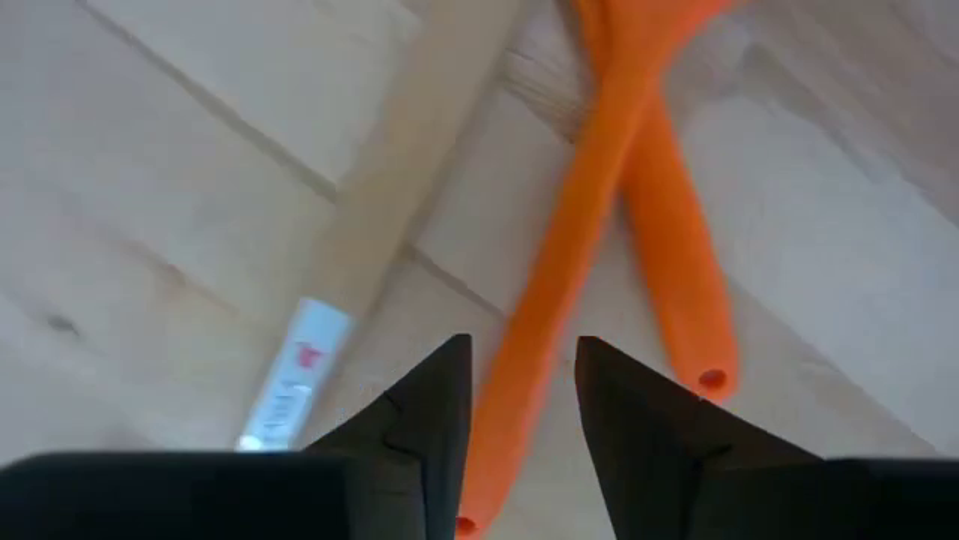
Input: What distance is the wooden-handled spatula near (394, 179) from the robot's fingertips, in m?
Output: 0.054 m from the fingertips.
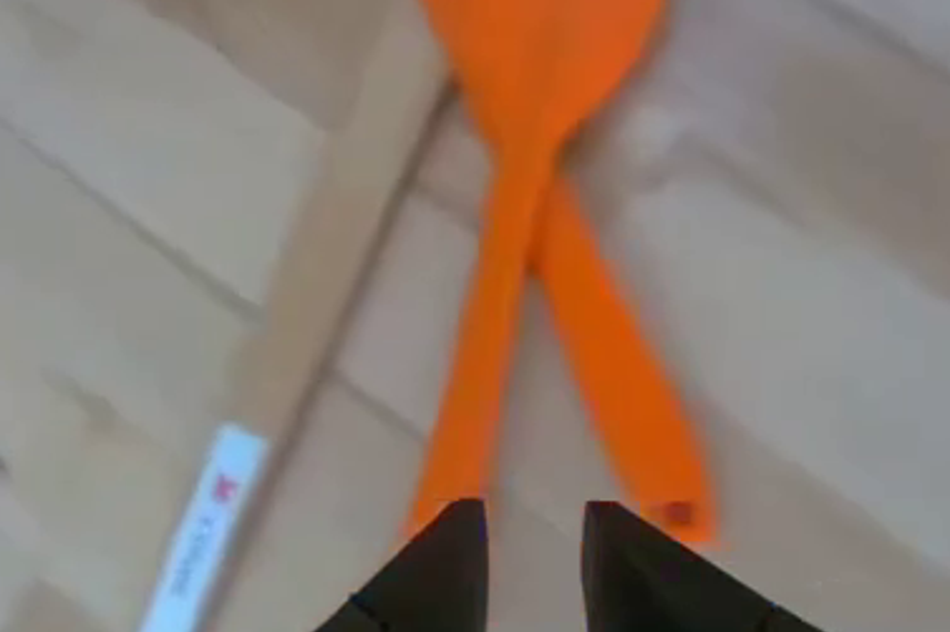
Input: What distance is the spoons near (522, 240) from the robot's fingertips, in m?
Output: 0.082 m from the fingertips.
